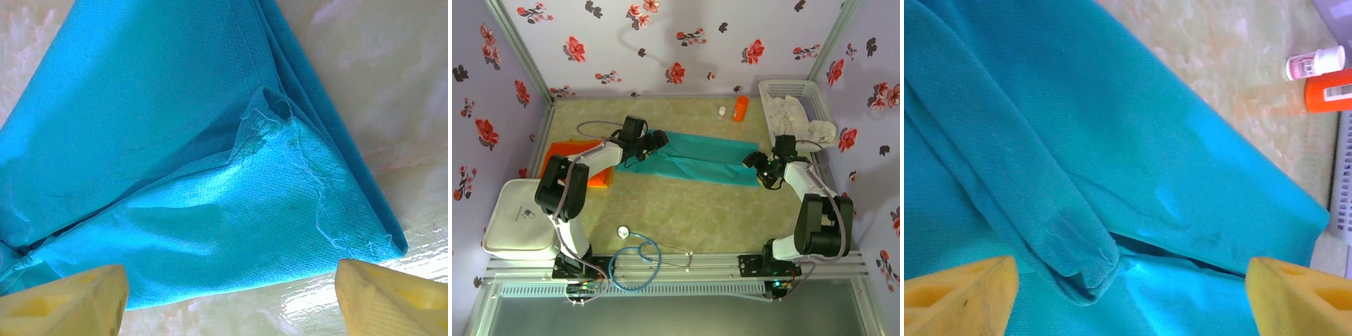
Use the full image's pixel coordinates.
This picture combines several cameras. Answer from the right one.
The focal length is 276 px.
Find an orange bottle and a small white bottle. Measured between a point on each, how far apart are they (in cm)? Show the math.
Orange bottle: at (1328, 90), depth: about 34.2 cm
Small white bottle: at (1316, 63), depth: about 30.1 cm
Difference in the image plane: about 4.6 cm
Depth difference = 34.2 - 30.1 = 4.1 cm
Distance = sqrt(difference in the image plane^2 + depth difference^2) = sqrt(4.6^2 + 4.1^2) = 6.2 cm
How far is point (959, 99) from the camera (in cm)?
10.8
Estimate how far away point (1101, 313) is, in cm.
16.5
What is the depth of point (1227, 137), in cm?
23.9
